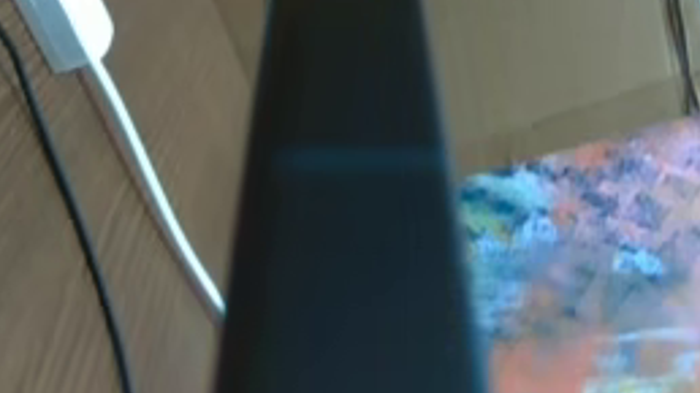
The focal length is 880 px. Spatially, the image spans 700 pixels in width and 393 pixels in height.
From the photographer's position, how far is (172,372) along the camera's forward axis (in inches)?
21.02

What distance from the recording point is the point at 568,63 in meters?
0.92

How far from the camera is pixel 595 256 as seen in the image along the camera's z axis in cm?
104.1

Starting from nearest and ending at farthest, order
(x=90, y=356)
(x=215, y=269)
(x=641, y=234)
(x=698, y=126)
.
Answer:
(x=90, y=356) < (x=215, y=269) < (x=698, y=126) < (x=641, y=234)

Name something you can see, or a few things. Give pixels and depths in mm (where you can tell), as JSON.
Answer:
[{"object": "thin black charger", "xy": [112, 323], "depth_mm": 477}, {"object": "phone", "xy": [345, 296]}]

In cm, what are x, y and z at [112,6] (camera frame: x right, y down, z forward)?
(-16.4, -13.2, 61.0)

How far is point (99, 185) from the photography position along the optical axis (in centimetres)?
50.7

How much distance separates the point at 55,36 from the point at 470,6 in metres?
0.51

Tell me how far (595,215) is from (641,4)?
252mm

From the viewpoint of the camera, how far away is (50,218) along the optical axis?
443 mm

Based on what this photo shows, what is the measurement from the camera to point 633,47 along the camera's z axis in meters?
0.91

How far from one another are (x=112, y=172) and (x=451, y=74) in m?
0.48

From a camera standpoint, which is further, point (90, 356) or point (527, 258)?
point (527, 258)

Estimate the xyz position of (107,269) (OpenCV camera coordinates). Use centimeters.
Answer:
(-13.3, 4.0, 48.7)

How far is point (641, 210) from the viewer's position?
3.310 ft

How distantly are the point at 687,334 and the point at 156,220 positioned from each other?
77.6 centimetres

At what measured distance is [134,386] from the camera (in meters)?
0.48

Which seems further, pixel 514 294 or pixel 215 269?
pixel 514 294
